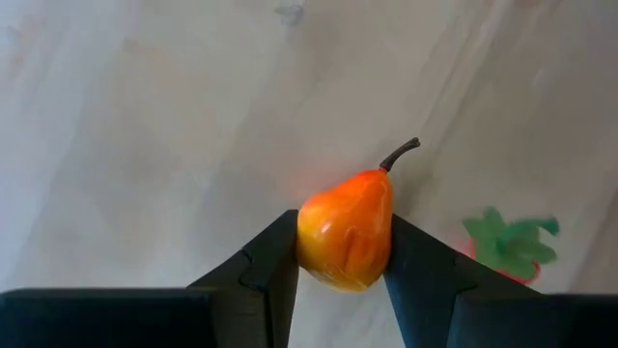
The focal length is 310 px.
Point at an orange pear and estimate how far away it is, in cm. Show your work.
Location: (345, 230)
Endpoints: (310, 196), (391, 218)
Size in pixels = √((391 - 310)² + (218 - 196)²) = 84 px
Real size ≈ 2.5 cm
Distance = focal length · real size / size in pixels = 310 · 2.5 / 84 = 9.2 cm
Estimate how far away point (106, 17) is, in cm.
9.5
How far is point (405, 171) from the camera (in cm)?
11.4
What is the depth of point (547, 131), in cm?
11.8
